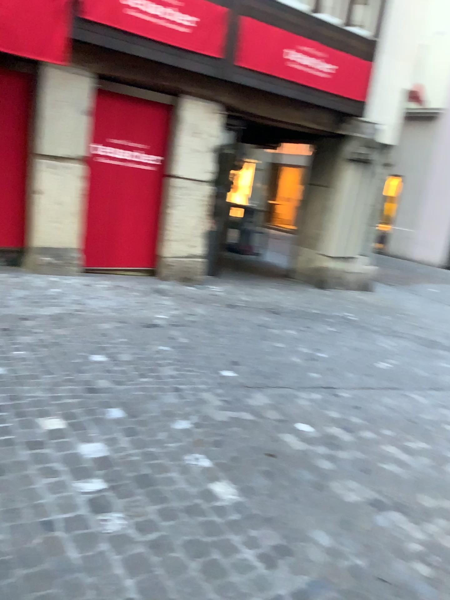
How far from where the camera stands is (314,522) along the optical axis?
215 centimetres

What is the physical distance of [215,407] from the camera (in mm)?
3129

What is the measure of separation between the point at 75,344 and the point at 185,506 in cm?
191

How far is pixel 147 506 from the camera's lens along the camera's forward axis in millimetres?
2027

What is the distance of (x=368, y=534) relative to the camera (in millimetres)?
2143

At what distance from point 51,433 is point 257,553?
115 cm

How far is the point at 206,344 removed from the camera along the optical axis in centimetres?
434

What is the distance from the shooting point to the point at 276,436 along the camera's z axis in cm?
291

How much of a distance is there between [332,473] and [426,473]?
0.65m

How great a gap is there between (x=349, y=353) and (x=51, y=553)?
3762 mm

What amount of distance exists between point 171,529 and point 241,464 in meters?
0.66

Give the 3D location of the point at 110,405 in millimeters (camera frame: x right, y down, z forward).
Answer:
(-653, 642, 2848)

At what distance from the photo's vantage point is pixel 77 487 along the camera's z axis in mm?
2053

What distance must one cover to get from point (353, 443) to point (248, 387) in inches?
34.6

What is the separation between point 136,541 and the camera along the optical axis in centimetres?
181

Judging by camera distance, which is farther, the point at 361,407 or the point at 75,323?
the point at 75,323

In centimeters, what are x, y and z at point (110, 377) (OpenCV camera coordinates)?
(-74, 55, 324)

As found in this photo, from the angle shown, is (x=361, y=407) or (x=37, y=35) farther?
(x=37, y=35)

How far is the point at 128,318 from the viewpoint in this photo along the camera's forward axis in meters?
4.54

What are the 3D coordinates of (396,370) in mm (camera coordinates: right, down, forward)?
(1643, 735, 4754)
